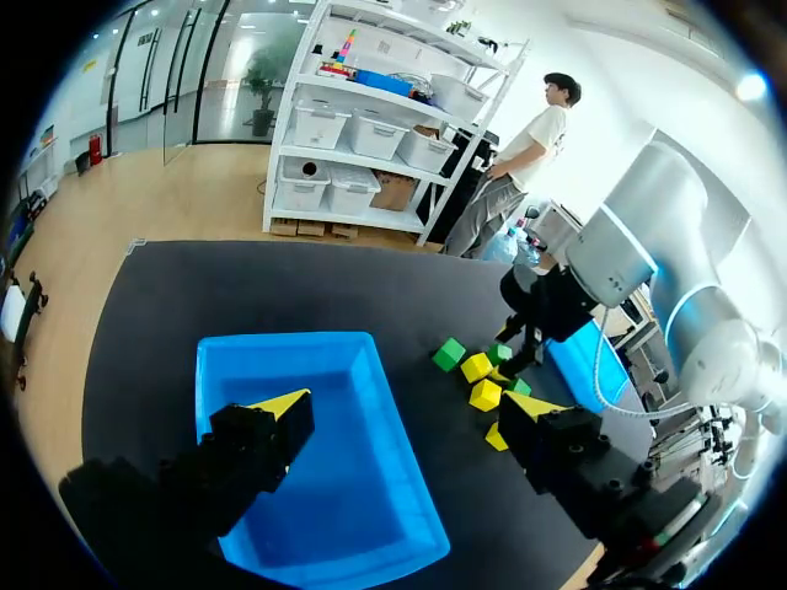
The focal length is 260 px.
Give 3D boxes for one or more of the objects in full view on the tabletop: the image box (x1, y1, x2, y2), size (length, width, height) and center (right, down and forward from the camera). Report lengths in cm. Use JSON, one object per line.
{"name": "yellow cube", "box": [470, 379, 502, 412], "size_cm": [3.7, 2.9, 3.1], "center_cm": [12.0, 13.9, 31.4]}
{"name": "green cube", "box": [433, 338, 466, 372], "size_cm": [3.1, 3.1, 2.8], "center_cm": [7.4, 8.5, 34.4]}
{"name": "yellow cube", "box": [461, 353, 493, 384], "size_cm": [3.4, 3.1, 3.0], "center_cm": [11.5, 10.7, 34.4]}

